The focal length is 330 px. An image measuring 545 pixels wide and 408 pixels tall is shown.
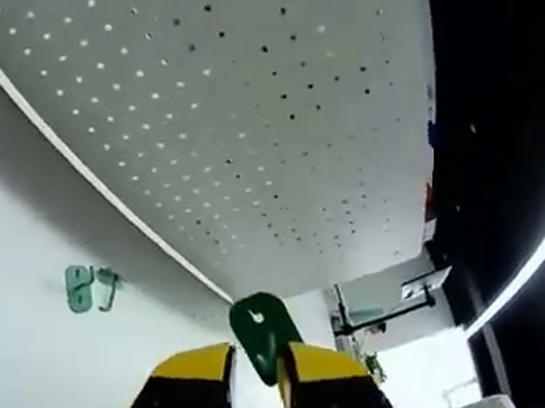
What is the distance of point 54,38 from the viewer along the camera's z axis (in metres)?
0.205

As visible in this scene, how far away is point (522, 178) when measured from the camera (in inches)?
103.06

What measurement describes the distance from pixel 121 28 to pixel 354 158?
0.273m

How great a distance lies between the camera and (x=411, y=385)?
444.1 centimetres

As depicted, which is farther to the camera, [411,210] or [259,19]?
[411,210]

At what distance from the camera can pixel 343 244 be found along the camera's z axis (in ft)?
1.654

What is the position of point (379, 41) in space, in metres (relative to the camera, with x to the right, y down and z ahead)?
(0.096, -0.142, 0.255)

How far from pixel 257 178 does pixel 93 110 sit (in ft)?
0.625

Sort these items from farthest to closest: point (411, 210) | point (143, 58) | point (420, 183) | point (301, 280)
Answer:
point (301, 280)
point (411, 210)
point (420, 183)
point (143, 58)

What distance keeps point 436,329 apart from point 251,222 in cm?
573.2

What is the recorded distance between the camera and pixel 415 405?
13.824 ft

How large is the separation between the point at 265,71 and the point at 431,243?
5.881m

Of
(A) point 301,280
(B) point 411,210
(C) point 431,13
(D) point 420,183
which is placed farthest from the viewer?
(C) point 431,13

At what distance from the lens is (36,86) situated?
0.768 ft

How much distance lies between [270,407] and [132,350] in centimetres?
43.9

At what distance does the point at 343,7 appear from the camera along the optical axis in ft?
0.749

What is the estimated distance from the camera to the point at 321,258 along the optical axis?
1.734 feet

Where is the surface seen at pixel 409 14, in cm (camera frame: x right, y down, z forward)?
(12.1, -16.2, 23.6)

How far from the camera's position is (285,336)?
0.420 ft

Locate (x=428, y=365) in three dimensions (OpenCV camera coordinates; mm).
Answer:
(2588, 2680, 4573)

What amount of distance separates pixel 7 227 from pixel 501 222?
4272 mm

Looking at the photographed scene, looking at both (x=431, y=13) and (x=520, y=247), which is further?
(x=520, y=247)

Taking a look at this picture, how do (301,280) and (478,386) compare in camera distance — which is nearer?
(301,280)
